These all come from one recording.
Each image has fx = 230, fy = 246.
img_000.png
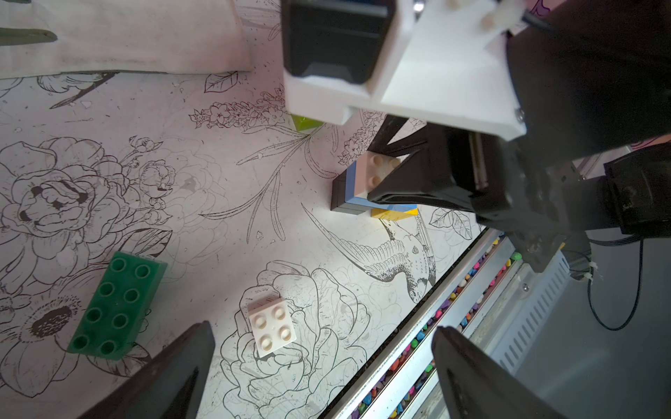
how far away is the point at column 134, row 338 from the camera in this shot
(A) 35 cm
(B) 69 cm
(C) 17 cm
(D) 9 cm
C
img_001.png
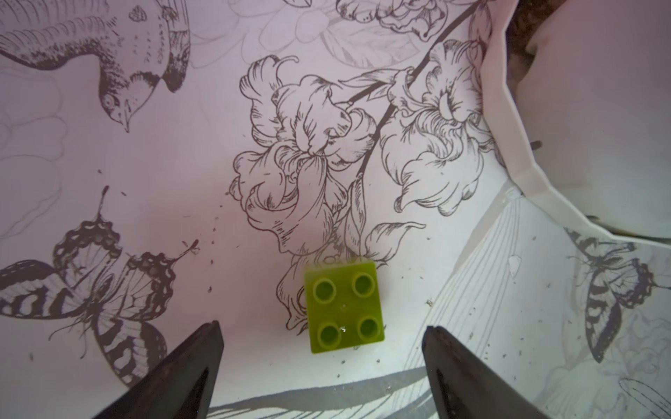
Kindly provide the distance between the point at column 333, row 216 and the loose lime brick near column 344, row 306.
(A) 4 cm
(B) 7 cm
A
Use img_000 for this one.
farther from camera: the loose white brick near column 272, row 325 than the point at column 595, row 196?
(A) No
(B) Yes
A
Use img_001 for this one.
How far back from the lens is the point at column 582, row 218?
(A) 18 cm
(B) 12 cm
B
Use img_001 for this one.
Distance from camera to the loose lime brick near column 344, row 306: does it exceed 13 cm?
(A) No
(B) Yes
A
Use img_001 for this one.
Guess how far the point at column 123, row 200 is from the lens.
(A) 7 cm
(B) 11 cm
B
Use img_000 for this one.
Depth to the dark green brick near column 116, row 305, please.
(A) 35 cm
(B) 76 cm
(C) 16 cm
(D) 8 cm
C
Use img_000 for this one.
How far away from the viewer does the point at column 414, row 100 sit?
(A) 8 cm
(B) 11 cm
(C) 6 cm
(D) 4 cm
A
